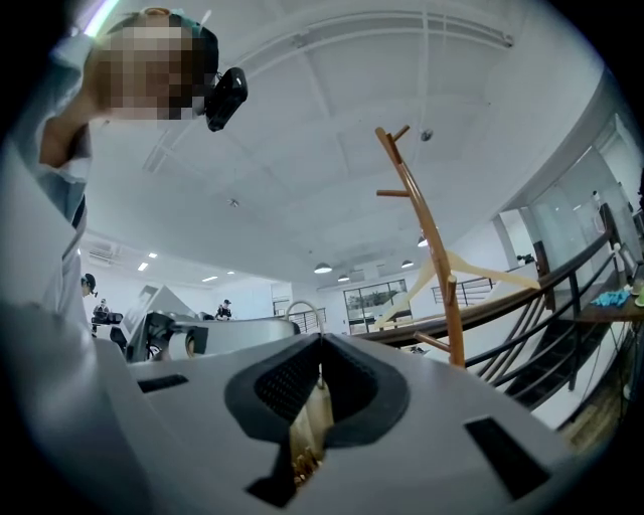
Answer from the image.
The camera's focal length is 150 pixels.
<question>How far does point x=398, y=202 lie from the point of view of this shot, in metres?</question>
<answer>approximately 3.683 m</answer>
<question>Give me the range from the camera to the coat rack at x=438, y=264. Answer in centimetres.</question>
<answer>approximately 28.5 cm</answer>
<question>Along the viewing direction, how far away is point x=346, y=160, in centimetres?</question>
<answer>approximately 254.1 cm</answer>
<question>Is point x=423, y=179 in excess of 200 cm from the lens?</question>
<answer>yes</answer>
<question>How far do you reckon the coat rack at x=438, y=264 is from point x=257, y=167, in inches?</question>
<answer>approximately 118.8 in</answer>
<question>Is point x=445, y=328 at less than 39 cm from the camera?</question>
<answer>no</answer>
